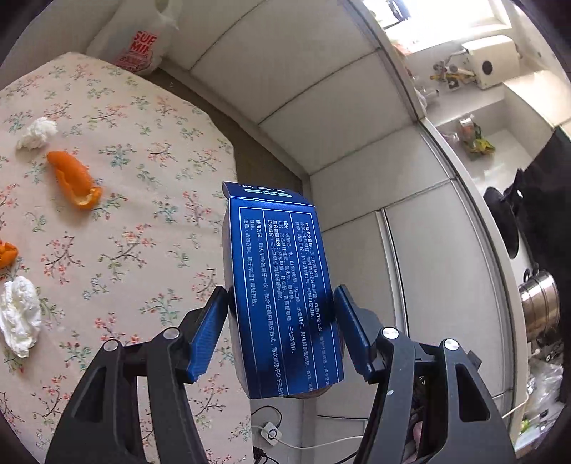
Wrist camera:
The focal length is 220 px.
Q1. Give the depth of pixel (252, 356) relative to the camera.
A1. Pixel (252, 356) sits about 9.6 cm away.

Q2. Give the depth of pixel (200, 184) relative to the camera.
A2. Pixel (200, 184) sits about 33.8 cm away.

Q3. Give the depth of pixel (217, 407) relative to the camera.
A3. Pixel (217, 407) sits about 22.0 cm away.

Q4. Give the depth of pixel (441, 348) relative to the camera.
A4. Pixel (441, 348) sits about 6.2 cm away.

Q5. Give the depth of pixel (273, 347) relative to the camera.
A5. Pixel (273, 347) sits about 10.1 cm away.

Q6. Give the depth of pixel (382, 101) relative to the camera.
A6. Pixel (382, 101) sits about 74.9 cm away.

